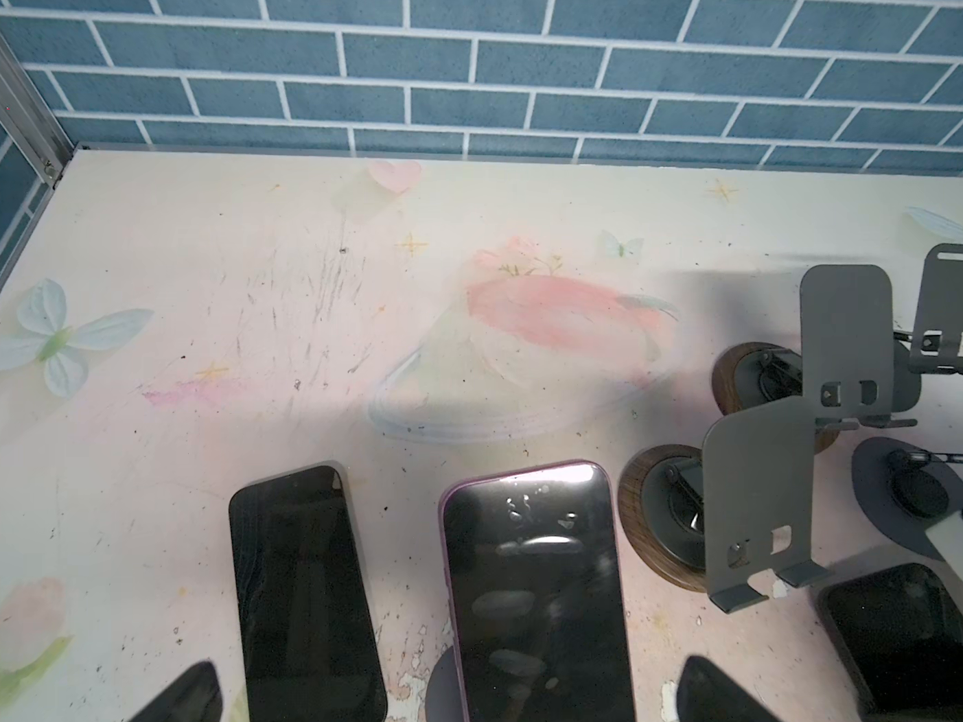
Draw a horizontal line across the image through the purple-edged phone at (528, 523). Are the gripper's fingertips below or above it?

The gripper's fingertips appear below the purple-edged phone at (528, 523) in the image.

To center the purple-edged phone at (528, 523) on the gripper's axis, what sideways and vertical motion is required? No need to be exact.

You'd move 3 centimetres right and 3 centimetres down.

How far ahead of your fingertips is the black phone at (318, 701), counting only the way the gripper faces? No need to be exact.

10 centimetres ahead.

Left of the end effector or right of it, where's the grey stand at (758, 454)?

Right, I think.

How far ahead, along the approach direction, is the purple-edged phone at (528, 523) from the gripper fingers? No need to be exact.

About 8 centimetres along the axis.

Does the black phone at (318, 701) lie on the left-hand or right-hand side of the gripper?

Left!

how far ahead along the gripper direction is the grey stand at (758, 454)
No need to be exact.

About 15 centimetres along the axis.

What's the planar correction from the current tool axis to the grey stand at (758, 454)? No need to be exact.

Shift 17 centimetres right and 4 centimetres down.

